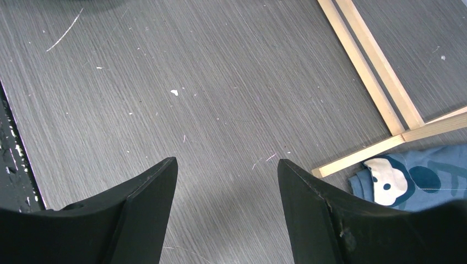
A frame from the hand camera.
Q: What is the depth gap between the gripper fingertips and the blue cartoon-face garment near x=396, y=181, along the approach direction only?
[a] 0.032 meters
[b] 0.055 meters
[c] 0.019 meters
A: b
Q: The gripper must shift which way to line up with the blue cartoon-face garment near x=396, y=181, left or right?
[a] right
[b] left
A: a
